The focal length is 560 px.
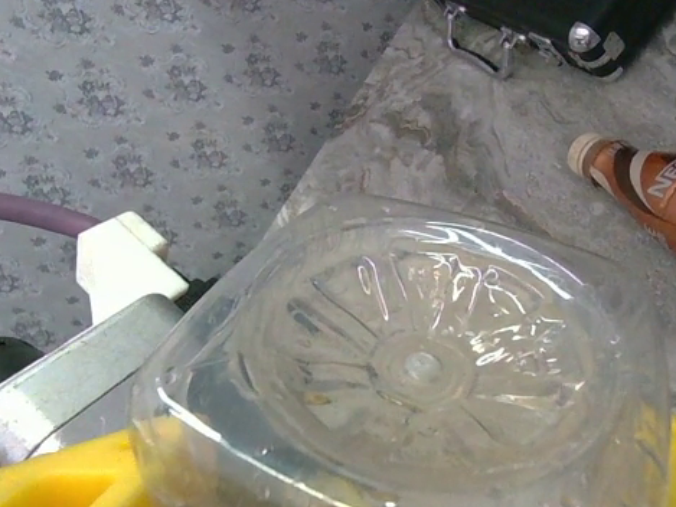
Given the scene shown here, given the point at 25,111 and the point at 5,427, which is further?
the point at 25,111

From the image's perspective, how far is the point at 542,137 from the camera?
44.5 cm

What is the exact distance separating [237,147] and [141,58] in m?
0.147

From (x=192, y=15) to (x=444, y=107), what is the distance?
282 mm

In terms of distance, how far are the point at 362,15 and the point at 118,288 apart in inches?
24.11

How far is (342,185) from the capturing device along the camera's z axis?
0.627 m

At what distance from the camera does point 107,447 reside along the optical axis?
8.2cm

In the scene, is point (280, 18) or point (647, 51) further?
point (280, 18)

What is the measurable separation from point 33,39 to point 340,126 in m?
0.320

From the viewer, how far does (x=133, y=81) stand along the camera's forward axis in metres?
0.599

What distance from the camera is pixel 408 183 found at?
54.7 cm

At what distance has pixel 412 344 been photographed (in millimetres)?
84

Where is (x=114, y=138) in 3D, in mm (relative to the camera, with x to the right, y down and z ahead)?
(-240, -124, 622)

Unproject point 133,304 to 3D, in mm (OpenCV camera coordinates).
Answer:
(-43, 11, 124)

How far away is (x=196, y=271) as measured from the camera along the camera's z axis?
0.751m

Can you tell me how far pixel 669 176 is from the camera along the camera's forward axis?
302 millimetres

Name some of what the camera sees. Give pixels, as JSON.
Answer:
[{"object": "clear bottle", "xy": [415, 368]}]

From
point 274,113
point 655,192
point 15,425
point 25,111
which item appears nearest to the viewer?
point 15,425
